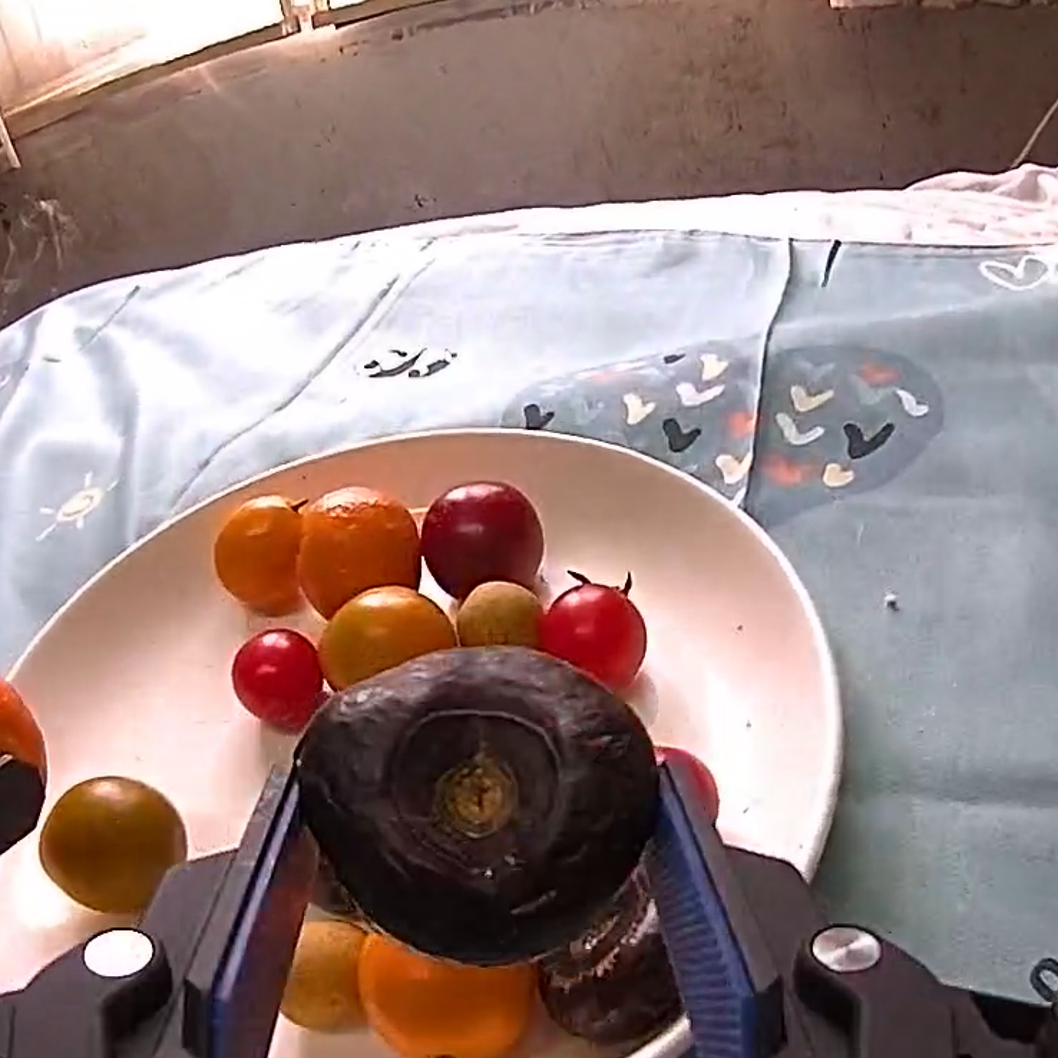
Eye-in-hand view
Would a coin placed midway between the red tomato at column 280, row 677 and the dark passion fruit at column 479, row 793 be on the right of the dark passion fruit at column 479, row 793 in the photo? No
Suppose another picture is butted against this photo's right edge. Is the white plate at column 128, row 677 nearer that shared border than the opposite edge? No
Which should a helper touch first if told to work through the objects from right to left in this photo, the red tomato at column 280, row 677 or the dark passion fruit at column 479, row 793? The dark passion fruit
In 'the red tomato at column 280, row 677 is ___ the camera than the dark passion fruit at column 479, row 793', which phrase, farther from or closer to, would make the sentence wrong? Closer to
